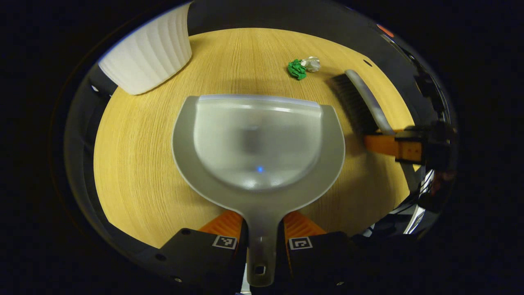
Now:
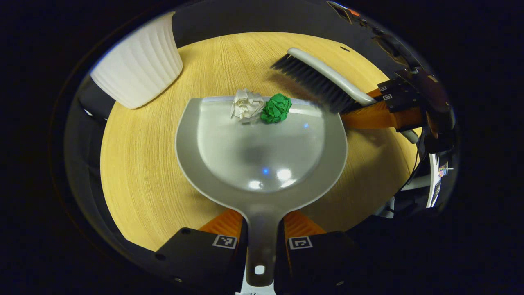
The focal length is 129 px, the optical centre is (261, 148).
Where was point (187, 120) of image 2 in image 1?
[181, 121]
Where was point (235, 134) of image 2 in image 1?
[229, 143]
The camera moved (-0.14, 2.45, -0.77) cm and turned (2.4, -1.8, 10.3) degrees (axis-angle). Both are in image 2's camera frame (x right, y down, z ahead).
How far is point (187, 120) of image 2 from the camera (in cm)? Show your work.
In image 1: (181, 121)
Lens distortion: too large to triangulate
Depth ≈ 13.0 cm
